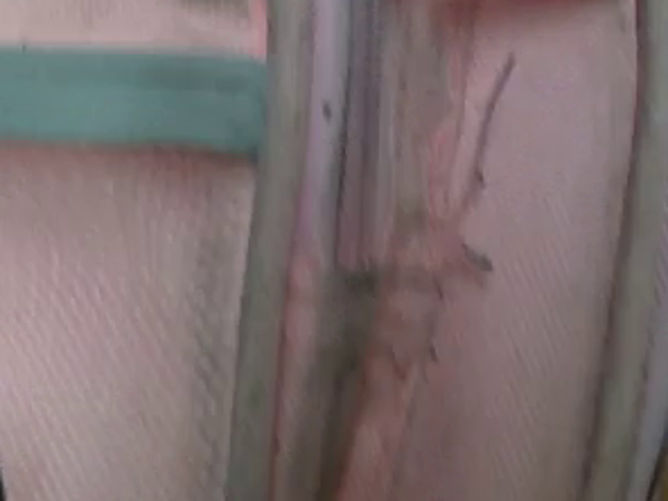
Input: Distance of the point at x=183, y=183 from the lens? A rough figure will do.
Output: 9 cm.
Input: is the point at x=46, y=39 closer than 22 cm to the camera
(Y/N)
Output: Y.
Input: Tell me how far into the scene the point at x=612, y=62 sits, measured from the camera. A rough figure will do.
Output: 10 cm.
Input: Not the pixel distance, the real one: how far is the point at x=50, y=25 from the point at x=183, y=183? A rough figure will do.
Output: 2 cm.
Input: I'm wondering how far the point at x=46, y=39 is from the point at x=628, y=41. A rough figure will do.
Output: 7 cm.
